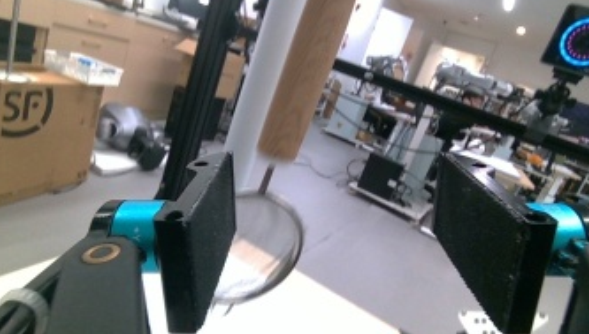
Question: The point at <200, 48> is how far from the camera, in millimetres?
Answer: 1320mm.

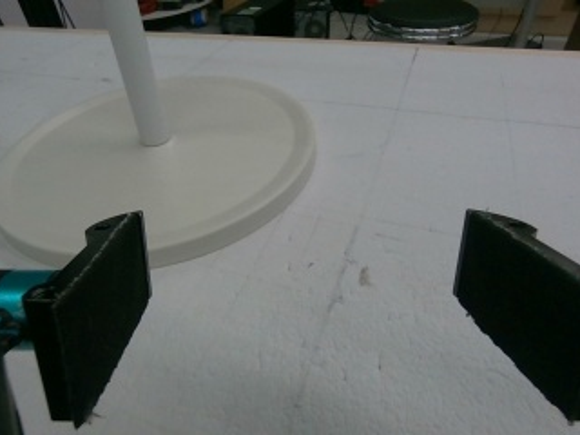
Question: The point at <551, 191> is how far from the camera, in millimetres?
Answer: 218mm.

